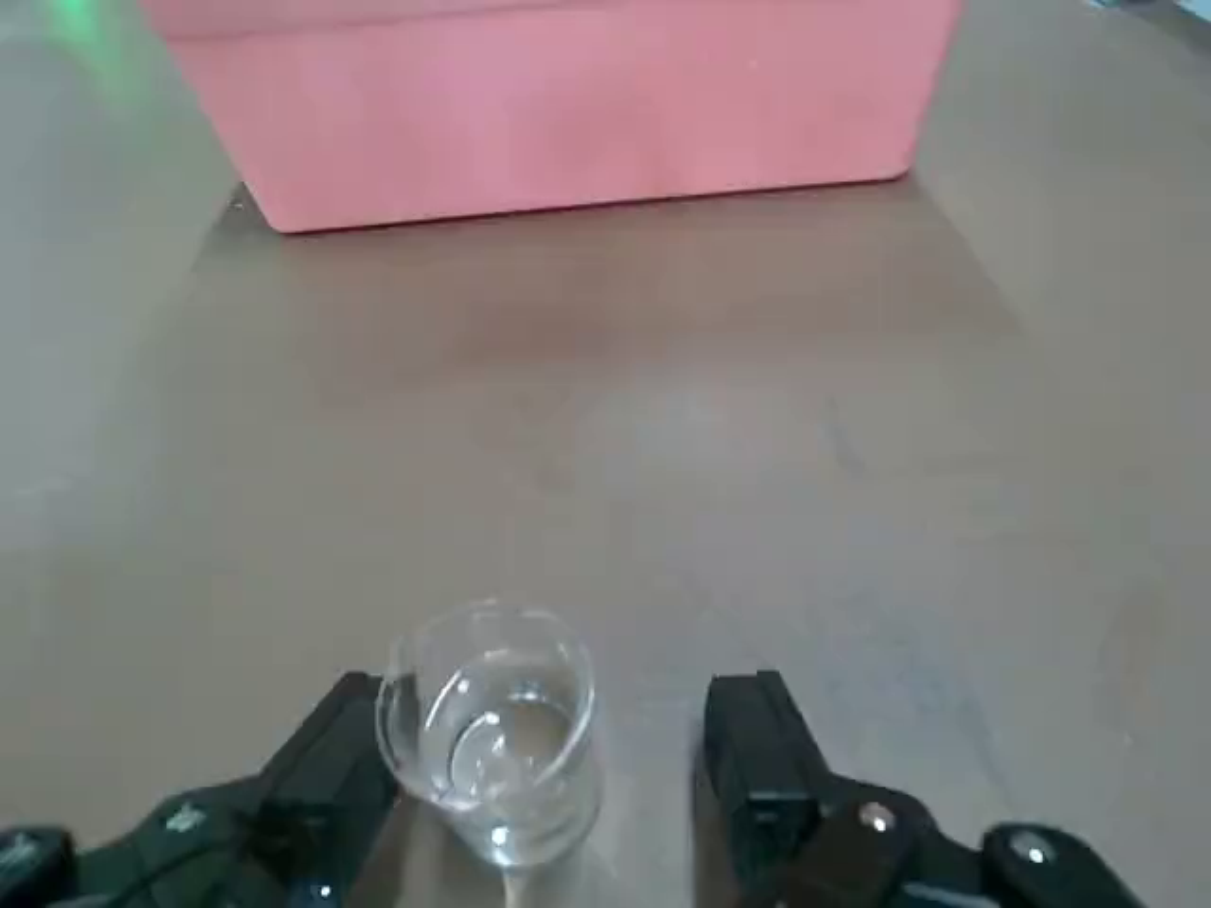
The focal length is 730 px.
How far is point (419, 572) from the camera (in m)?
0.207
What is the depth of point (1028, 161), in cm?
34.1
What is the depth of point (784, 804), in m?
0.104
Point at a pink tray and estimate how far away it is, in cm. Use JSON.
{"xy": [360, 112], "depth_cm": 29.7}
